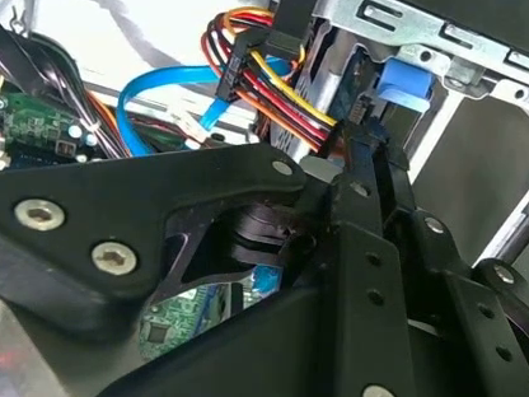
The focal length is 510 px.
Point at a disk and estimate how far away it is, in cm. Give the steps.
Location: (403, 87)
Opposite edges: (380, 76), (430, 92)
Size in the image = √((430 - 380)² + (92 - 76)²) = 52 px
Real size ≈ 1.7 cm
Distance = focal length × real size / size in the image = 510 × 1.7 / 52 = 16.7 cm
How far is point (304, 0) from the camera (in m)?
0.129
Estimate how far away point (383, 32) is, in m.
0.137
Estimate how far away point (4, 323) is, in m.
0.067
